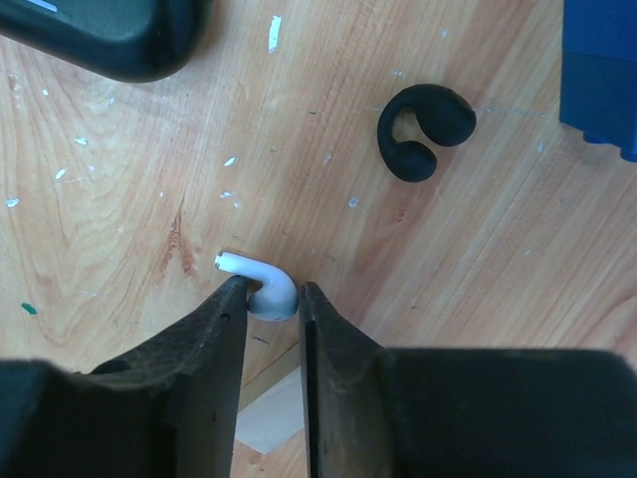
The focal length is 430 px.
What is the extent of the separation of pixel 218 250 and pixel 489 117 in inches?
3.66

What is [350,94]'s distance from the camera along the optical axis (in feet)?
0.395

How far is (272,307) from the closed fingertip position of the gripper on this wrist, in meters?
0.007

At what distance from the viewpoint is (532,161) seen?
0.431 ft

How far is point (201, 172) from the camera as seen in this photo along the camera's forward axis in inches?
5.12

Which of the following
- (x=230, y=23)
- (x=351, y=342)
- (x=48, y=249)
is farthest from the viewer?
(x=48, y=249)

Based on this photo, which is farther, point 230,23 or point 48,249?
point 48,249

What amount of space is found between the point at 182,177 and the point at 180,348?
0.063 metres

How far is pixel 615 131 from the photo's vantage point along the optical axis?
103mm

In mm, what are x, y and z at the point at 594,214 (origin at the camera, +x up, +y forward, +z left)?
(8, 140, -87)

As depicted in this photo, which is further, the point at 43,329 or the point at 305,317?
the point at 43,329

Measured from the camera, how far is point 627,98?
96 millimetres

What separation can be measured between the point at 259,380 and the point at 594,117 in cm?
13.8

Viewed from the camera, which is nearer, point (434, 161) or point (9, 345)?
point (434, 161)

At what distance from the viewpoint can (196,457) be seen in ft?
0.239

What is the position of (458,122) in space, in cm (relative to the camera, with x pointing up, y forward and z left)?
(3.0, 11.3, -3.6)

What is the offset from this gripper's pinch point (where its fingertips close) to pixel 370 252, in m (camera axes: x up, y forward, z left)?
(0.013, -0.004, -0.034)

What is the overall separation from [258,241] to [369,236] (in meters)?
0.037

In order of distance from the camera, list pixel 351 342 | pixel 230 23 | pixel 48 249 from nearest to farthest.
pixel 351 342 → pixel 230 23 → pixel 48 249

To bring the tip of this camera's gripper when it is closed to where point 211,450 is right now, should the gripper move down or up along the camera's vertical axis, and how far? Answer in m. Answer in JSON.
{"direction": "down", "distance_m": 0.027}

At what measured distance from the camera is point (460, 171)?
132 millimetres

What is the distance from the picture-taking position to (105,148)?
0.125m

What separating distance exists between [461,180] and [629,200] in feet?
0.175

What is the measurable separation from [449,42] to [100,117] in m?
0.100

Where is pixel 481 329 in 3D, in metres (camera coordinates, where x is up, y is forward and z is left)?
(-0.033, 0.161, -0.059)

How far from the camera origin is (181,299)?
0.499ft

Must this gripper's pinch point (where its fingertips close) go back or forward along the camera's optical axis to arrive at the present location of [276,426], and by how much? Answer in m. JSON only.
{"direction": "forward", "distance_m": 0.019}
